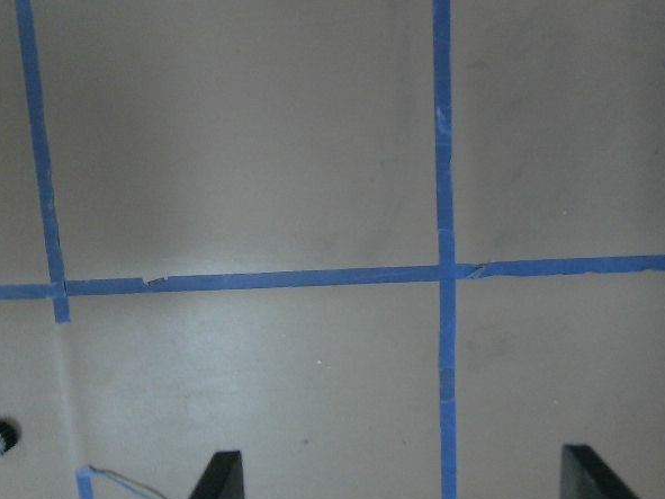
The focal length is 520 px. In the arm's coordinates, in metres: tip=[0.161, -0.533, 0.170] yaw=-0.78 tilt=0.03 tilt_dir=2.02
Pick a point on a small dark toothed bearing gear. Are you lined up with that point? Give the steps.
Small dark toothed bearing gear: pixel (6, 433)
Going straight down, the gripper lands at: (388, 333)
Error right in the image ≈ -0.254 m
Error up in the image ≈ -0.064 m
Image right, in the arm's axes = (cos(yaw), sin(yaw)) = (cos(-0.78), sin(-0.78)) = (0.711, -0.703)
Image up, in the arm's axes = (-sin(yaw), cos(yaw)) = (0.703, 0.711)
Move = error right × image right + error up × image up = -0.254 × (0.711, -0.703) + (-0.064) × (0.703, 0.711) = (-0.226, 0.133) m
Target = tip + move = (0.161, -0.533) + (-0.226, 0.133) = (-0.065, -0.400) m
Distance to move = √((-0.226)² + 0.133²) = 0.262 m
Lined up (within 0.02 m)? 0.262 ≥ 0.02, so no
